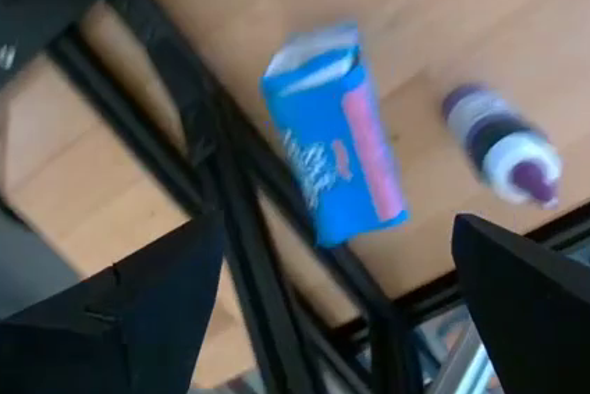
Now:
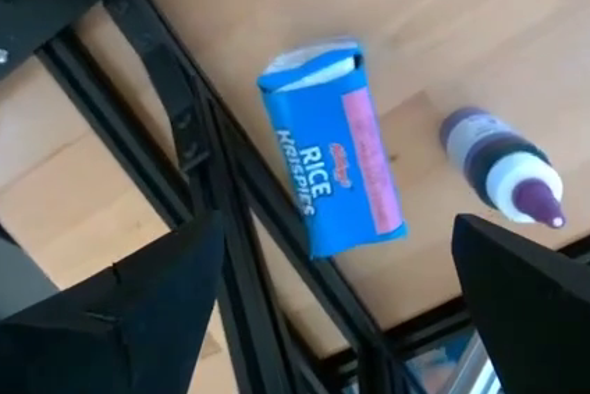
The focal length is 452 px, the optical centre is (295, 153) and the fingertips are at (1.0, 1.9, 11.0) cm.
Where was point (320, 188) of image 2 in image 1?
[323, 185]
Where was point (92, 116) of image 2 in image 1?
[100, 109]
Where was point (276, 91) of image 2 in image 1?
[278, 93]
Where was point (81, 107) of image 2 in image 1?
[89, 101]
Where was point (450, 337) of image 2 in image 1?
[456, 303]
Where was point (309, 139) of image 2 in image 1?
[311, 137]
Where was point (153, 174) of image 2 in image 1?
[164, 164]
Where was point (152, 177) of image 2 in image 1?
[162, 167]
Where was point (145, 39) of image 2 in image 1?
[148, 33]
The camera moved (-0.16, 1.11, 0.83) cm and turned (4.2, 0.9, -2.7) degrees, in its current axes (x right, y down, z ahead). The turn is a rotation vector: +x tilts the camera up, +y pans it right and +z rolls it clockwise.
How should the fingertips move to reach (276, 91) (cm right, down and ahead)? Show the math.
Same point in image 1: (278, 93)
Lens distortion: small
Corrected for the turn = (278, 93) rotated by (-4.2, -0.9, 2.7) degrees = (273, 126)
Shift in y = 126 - 91 = 35 px
Pixels from centre = 126 - 153 = -27 px
Depth = (focal length · move down - pixels from centre · move ahead) / shift = (452 · 1.11 - (-27) · 0.83) / 35 = (501.72 - (-22.41)) / 35 = 524.13 / 35 = 15.0 cm
Right of the camera = (x - centre x) · depth / focal length = (276 - 295) · 15.0 / 452 = -0.6 cm
Down from the camera = (y - centre y) · depth / focal length = (91 - 153) · 15.0 / 452 = -2.1 cm
From the fingertips = (right, down, depth) - fingertips = (-0.6, -2.1, 15.0) - (1.0, 1.9, 11.0) = (-1.6, -4.0, 4.0) cm
Between the fingers? no
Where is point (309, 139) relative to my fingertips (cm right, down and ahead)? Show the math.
Same point in image 1: (311, 137)
Lens distortion: small
Corrected for the turn = (311, 137) rotated by (-4.2, -0.9, 2.7) degrees = (304, 171)
Shift in y = 171 - 139 = 32 px
Pixels from centre = 171 - 153 = 18 px
Depth = (focal length · move down - pixels from centre · move ahead) / shift = (452 · 1.11 - 18 · 0.83) / 32 = (501.72 - 14.94) / 32 = 486.78 / 32 = 15.2 cm
Right of the camera = (x - centre x) · depth / focal length = (309 - 295) · 15.2 / 452 = 0.5 cm
Down from the camera = (y - centre y) · depth / focal length = (139 - 153) · 15.2 / 452 = -0.5 cm
From the fingertips = (right, down, depth) - fingertips = (0.5, -0.5, 15.2) - (1.0, 1.9, 11.0) = (-0.5, -2.4, 4.2) cm
Between the fingers? no
